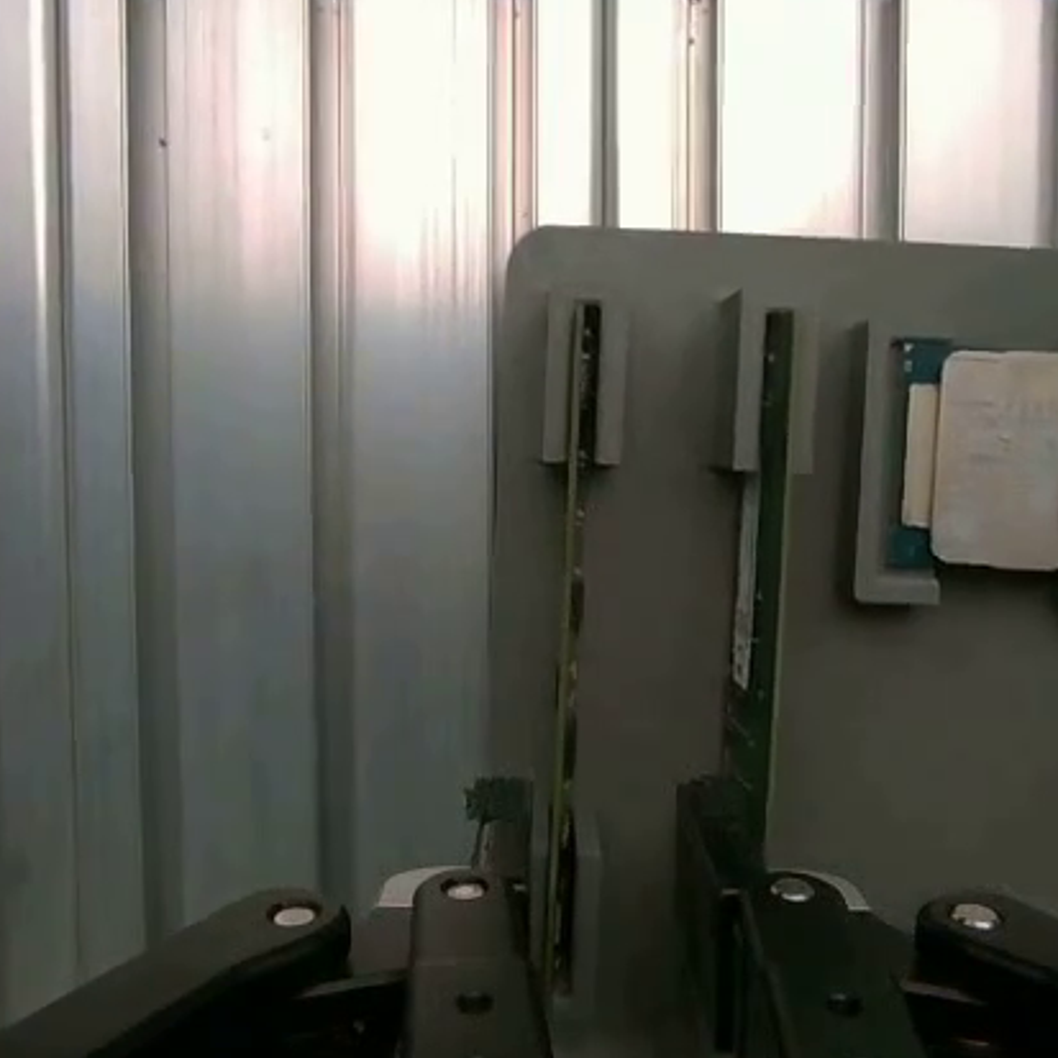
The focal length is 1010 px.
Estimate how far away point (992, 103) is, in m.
0.218
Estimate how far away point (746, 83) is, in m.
0.218
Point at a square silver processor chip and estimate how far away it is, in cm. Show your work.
Location: (1036, 429)
Opposite edges: (1030, 568), (1046, 354)
Size in pixels = √((1046 - 1030)² + (568 - 354)²) = 215 px
Actual size ≈ 4.3 cm
Distance from the camera = focal length × actual size / size in pixels = 1010 × 4.3 / 215 = 20.2 cm
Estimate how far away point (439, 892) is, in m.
0.105
